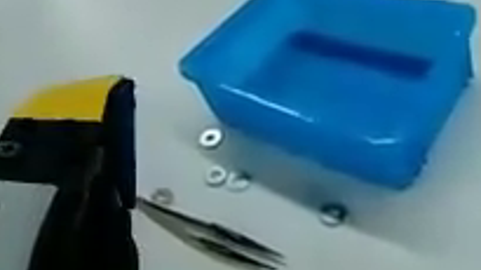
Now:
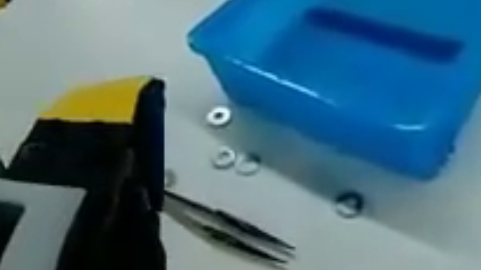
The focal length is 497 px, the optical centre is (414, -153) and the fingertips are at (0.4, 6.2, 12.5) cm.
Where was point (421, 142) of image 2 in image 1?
[394, 154]
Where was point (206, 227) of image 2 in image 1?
[200, 238]
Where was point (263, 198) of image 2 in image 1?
[254, 211]
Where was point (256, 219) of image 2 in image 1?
[248, 230]
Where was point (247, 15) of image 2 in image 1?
[233, 42]
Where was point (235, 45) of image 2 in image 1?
[223, 71]
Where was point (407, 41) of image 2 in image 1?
[382, 60]
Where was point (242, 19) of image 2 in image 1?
[229, 47]
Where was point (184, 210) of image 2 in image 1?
[179, 223]
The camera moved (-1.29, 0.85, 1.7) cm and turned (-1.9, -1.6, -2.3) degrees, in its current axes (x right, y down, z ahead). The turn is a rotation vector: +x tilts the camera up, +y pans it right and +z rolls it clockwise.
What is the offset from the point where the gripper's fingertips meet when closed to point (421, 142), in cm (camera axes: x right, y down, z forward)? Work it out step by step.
Match in image 1: (394, 154)
Lens distortion: too large to triangulate
Depth by eye ≈ 19.4 cm
Right of the camera ≈ 0.3 cm
Down from the camera ≈ 13.1 cm
Offset = (right, down, depth) - fingertips = (0.3, 13.1, 19.4) - (0.4, 6.2, 12.5) = (-0.1, 6.9, 6.9) cm
Would closing now pinch that exact spot? no
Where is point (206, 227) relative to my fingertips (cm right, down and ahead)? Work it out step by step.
Match in image 1: (200, 238)
Lens distortion: too large to triangulate
Depth by eye ≈ 18.2 cm
Right of the camera ≈ -10.7 cm
Down from the camera ≈ 19.4 cm
Offset = (right, down, depth) - fingertips = (-10.7, 19.4, 18.2) - (0.4, 6.2, 12.5) = (-11.1, 13.2, 5.7) cm
Would closing now pinch that exact spot? no
